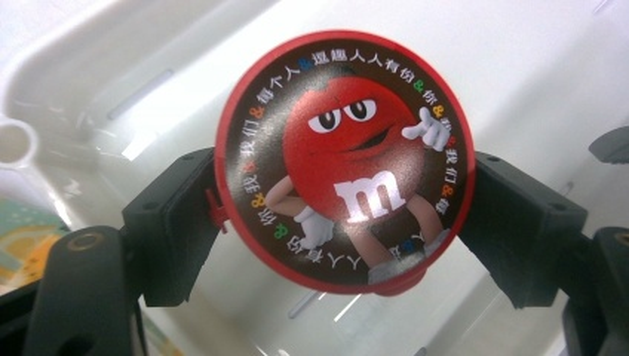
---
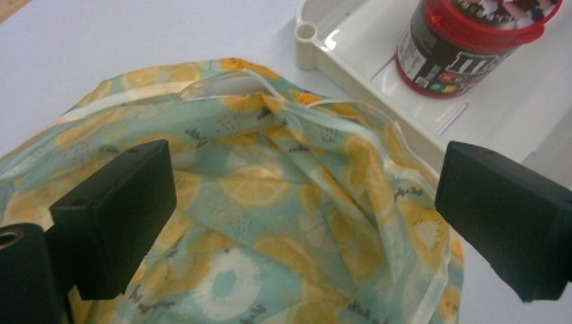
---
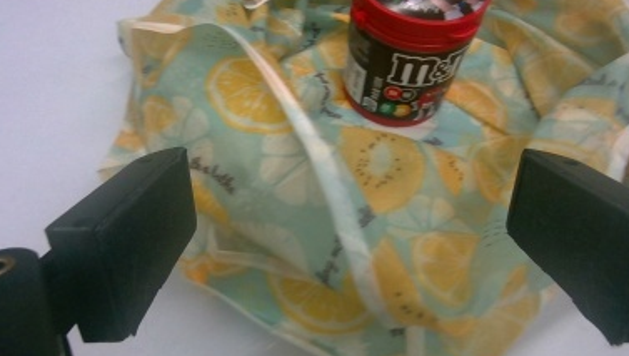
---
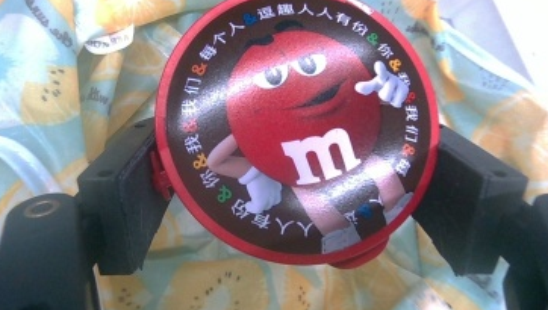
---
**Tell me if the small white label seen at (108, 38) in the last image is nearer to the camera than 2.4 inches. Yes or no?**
no

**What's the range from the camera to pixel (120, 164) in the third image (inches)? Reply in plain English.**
It's roughly 7.1 inches from the lens.

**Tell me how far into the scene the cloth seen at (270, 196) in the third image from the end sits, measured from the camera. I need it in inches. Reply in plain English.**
It's roughly 7.6 inches from the lens.

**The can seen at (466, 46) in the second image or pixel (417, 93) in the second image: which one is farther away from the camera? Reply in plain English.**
That's pixel (417, 93) in the second image.

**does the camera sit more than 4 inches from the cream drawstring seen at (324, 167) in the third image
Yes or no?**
yes

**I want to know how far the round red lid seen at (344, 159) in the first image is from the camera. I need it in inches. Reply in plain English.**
Close to 2.7 inches.

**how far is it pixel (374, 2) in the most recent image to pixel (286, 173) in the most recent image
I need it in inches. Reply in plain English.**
Best guess: 4.9 inches.

